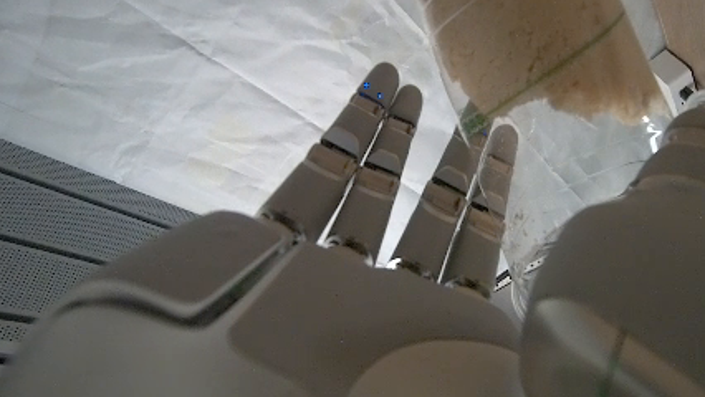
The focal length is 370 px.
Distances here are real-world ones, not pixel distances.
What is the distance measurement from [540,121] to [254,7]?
1.717 ft

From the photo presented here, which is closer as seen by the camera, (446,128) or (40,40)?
(40,40)

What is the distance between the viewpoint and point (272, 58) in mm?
583

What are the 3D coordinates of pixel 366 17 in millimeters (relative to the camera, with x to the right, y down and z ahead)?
(24, -248, 540)

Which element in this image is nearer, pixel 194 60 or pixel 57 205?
pixel 194 60

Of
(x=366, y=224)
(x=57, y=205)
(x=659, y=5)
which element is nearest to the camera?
(x=366, y=224)

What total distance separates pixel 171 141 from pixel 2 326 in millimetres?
804

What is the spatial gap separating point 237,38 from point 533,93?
543 mm

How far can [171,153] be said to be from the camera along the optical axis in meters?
0.69

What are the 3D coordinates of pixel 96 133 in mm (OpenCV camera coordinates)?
(-380, -96, 661)

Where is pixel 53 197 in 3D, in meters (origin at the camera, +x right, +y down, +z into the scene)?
(-0.873, -0.009, 1.336)

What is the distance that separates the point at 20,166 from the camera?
130.4cm

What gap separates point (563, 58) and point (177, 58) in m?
0.59

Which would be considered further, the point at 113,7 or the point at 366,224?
the point at 113,7

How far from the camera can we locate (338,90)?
619 mm

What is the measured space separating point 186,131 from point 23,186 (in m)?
0.93

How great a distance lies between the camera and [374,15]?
1.764 ft

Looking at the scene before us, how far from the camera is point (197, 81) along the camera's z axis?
60.7 centimetres

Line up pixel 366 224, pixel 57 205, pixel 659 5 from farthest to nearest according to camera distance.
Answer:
pixel 57 205
pixel 659 5
pixel 366 224

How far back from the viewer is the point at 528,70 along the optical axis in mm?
94

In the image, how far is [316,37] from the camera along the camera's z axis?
0.56 m

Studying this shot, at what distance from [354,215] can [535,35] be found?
0.227 feet

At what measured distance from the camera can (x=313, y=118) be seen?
2.150ft
